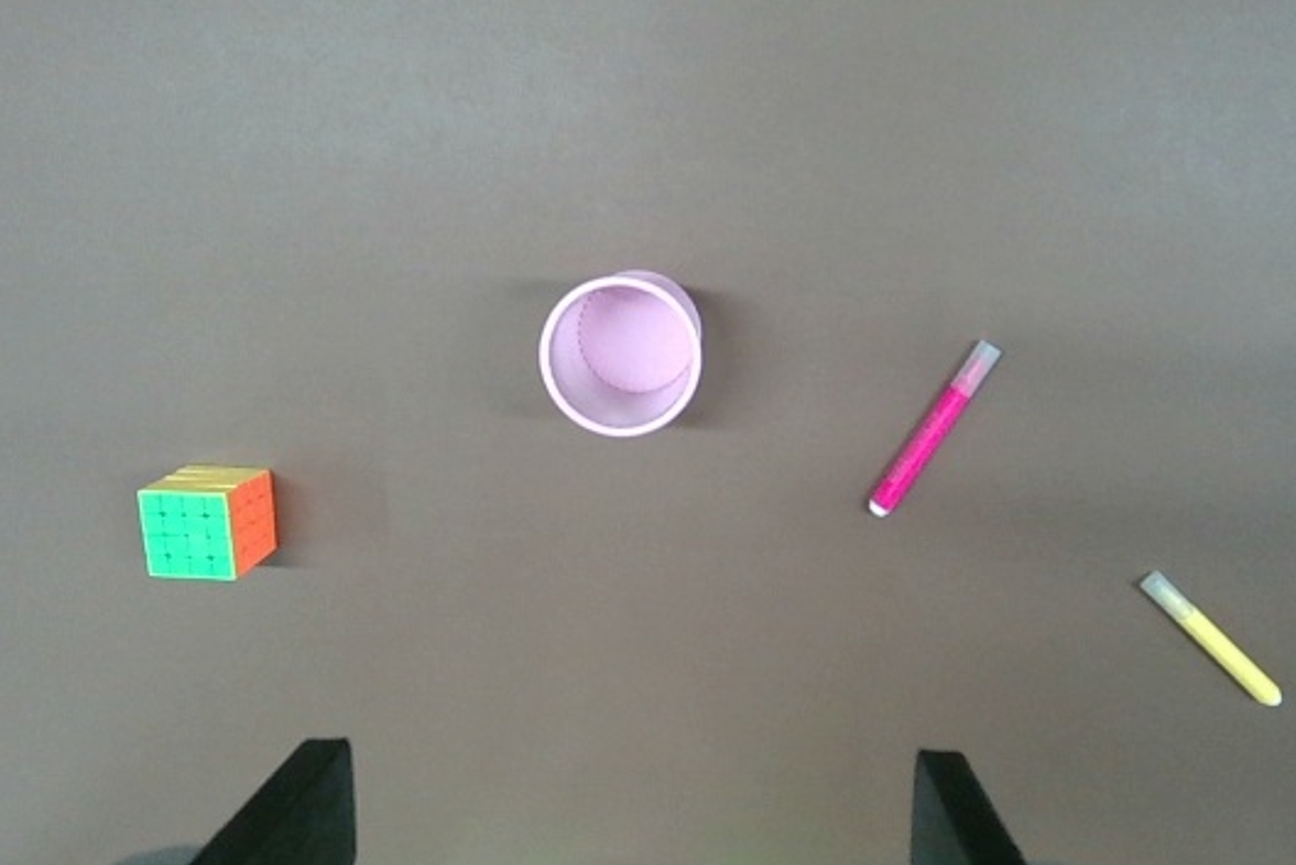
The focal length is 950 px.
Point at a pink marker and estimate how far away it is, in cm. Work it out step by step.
Location: (934, 427)
Edge pixels: (875, 512), (992, 345)
Apparent span = √((992 - 875)² + (512 - 345)²) = 204 px
Physical span ≈ 13.2 cm
Depth = focal length × physical span / apparent span = 950 × 13.2 / 204 = 61.5 cm
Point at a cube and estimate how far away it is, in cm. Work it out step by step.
Location: (209, 525)
Edge pixels: (207, 466), (207, 579)
Apparent span = 579 - 466 = 113 px
Physical span ≈ 7.8 cm
Depth = focal length × physical span / apparent span = 950 × 7.8 / 113 = 65.6 cm
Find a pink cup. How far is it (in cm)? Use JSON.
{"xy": [623, 334], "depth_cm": 61.8}
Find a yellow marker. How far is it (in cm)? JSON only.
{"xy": [1157, 584], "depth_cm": 64.6}
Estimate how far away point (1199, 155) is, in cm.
57.9
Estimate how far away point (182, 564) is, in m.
0.617
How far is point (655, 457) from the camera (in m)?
0.646
